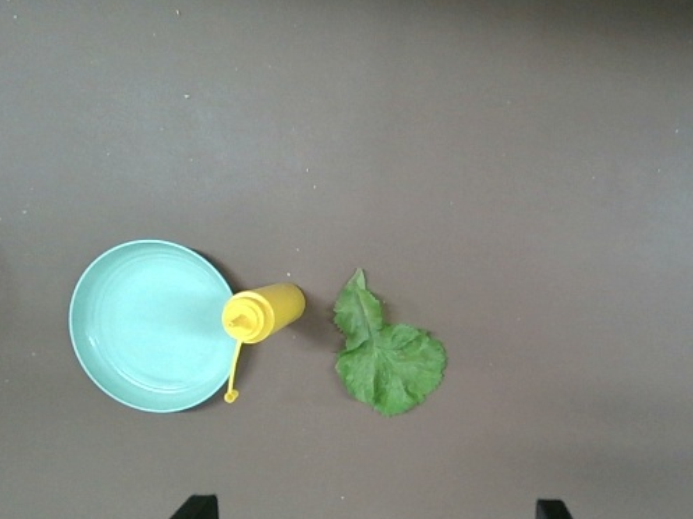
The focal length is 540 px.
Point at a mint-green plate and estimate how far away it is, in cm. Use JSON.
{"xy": [149, 339], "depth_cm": 63.0}
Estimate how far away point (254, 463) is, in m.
0.655
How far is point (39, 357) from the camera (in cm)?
64.4
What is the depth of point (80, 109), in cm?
60.5
